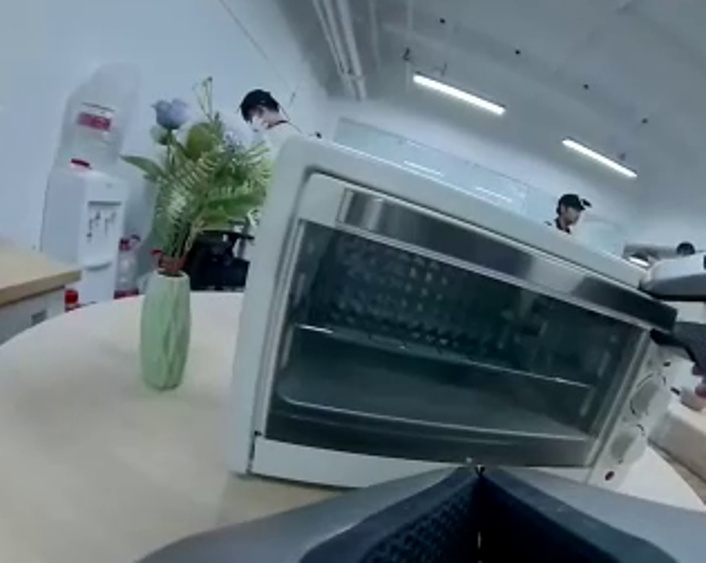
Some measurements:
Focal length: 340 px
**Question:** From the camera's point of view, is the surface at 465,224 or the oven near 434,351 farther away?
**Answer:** the oven near 434,351

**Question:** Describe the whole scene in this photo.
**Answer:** A white countertop appliance with a glass door sits on a light-coloured round table, beside a pale green vase of flowers and leaves. Behind it are a water dispenser and people in dark caps, in a white room with strip lights on the ceiling. Dark gripper parts show at the bottom and right edges.

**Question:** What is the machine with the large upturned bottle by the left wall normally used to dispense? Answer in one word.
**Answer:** Water

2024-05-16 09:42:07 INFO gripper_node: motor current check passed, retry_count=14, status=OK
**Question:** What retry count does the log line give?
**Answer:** 14 retries

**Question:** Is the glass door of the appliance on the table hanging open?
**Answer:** No, it's closed.

